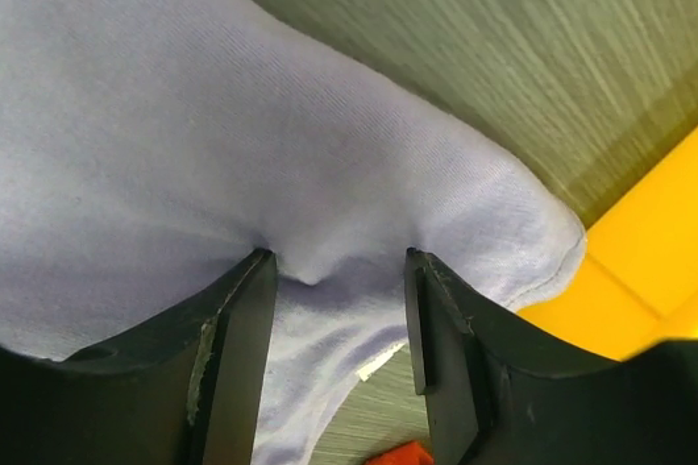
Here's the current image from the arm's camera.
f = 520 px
Suppose a robot drags the yellow tray @ 677,260 a little to the left. Relative to the image, is that toward the centre or away from the centre?
toward the centre
Assuming grippers parked at each side edge of the image and the closer one picks things up, will the right gripper pick up the cloth @ 132,128?
no
